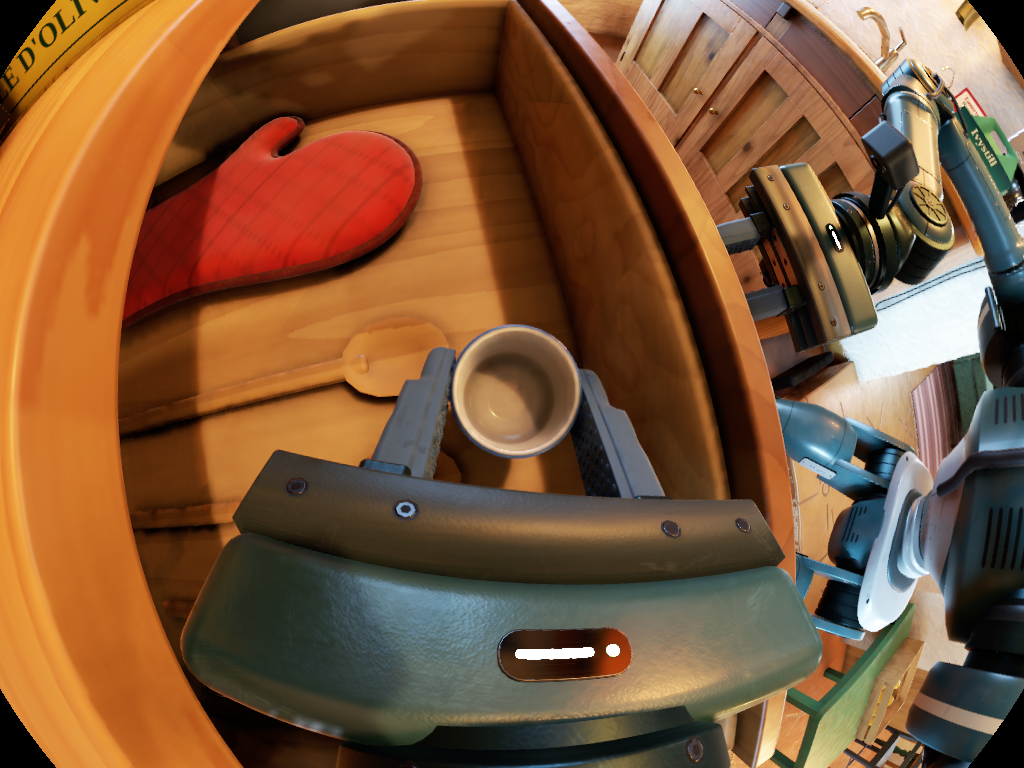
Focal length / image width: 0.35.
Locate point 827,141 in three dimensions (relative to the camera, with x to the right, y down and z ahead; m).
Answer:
(0.816, -0.627, 0.514)

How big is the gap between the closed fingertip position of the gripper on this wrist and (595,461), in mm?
58

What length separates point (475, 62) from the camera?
0.761ft

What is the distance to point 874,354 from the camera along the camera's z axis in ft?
3.029

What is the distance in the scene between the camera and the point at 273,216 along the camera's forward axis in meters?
0.191

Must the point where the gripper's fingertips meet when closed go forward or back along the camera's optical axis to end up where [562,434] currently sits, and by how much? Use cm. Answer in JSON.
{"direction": "back", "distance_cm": 2.3}

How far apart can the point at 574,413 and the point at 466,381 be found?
0.160 ft

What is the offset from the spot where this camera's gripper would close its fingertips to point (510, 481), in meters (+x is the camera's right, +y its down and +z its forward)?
(-0.001, 0.061, 0.059)

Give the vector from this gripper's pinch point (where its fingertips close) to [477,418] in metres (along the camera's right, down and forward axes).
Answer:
(-0.015, 0.017, 0.003)

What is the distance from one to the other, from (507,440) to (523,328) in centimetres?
5.0

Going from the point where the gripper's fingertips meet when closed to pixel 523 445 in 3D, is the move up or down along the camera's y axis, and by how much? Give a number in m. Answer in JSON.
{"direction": "down", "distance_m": 0.027}

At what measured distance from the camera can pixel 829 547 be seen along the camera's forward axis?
428 millimetres

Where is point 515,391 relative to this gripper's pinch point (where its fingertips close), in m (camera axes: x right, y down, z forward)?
(0.001, 0.006, 0.009)

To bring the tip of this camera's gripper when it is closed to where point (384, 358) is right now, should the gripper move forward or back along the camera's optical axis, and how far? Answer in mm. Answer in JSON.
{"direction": "forward", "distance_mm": 55}

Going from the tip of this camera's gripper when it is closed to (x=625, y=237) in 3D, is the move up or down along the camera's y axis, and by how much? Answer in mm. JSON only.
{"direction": "up", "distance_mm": 63}

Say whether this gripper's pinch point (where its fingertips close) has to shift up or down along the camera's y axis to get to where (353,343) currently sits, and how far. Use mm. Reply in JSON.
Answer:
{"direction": "up", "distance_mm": 22}

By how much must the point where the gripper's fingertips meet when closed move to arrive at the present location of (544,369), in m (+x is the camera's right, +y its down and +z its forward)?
(0.014, -0.004, 0.004)

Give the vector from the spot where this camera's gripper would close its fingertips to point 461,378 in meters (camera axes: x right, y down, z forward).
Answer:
(-0.019, 0.000, -0.016)

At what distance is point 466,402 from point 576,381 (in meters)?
0.049

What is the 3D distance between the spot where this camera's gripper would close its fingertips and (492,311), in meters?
0.089
